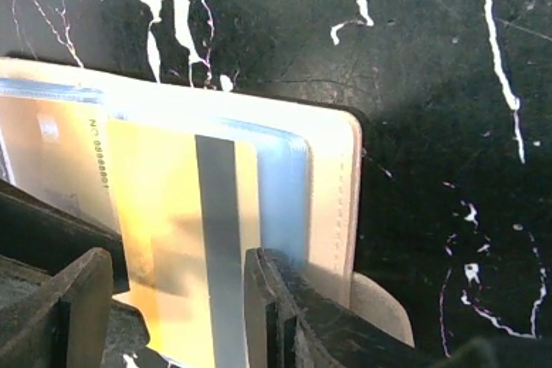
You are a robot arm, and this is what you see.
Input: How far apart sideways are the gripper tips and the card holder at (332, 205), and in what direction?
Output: Right by 1.5 inches
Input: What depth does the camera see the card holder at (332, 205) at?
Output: Roughly 5.1 inches
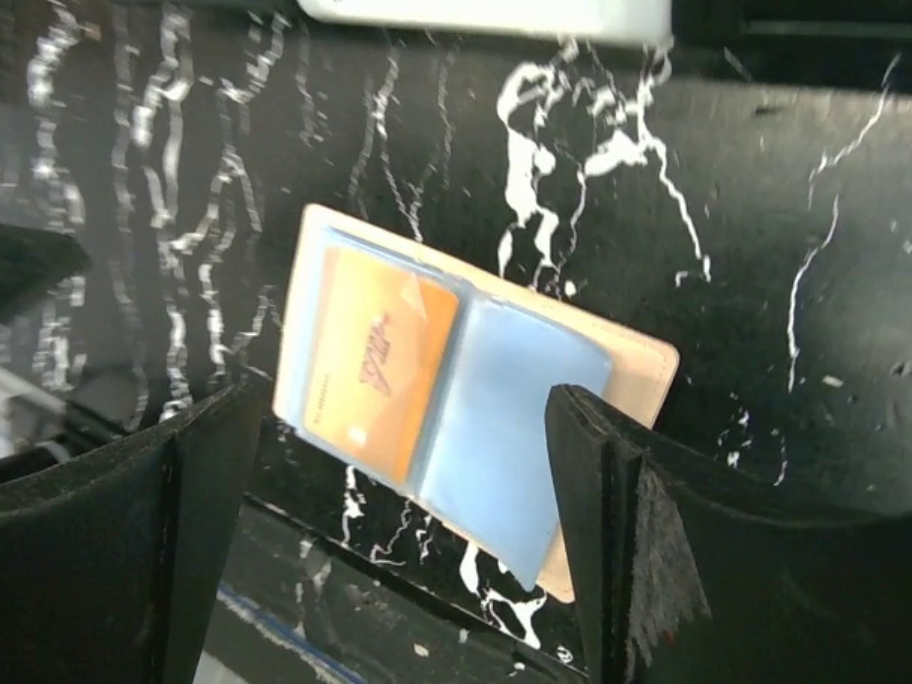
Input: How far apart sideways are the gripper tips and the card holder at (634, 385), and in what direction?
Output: Right by 2.9 inches
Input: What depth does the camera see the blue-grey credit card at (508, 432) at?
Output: Roughly 8.4 inches
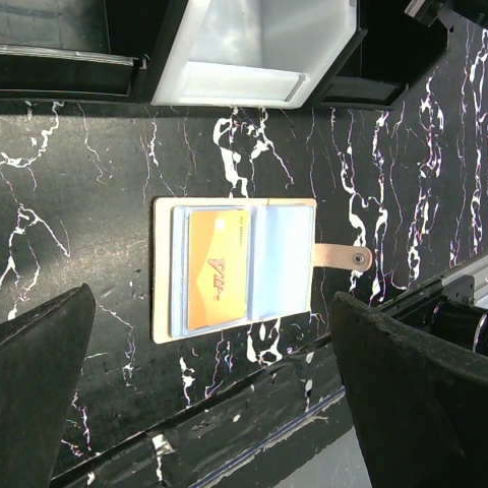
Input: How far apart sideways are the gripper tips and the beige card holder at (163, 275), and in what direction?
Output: Left by 1.4 inches
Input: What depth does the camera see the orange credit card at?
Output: Roughly 11.7 inches
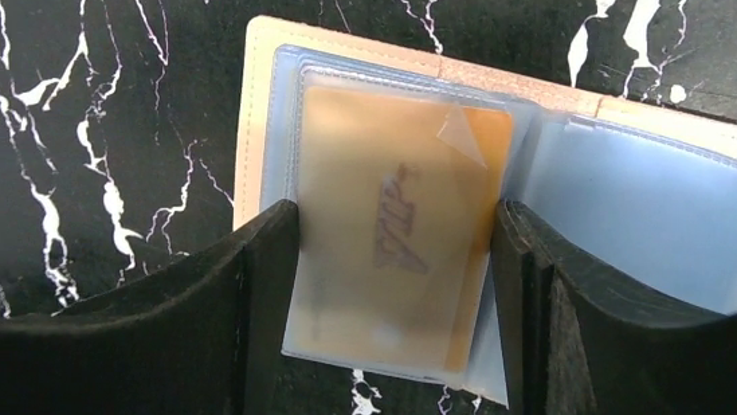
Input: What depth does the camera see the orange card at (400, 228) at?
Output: Roughly 5.9 inches
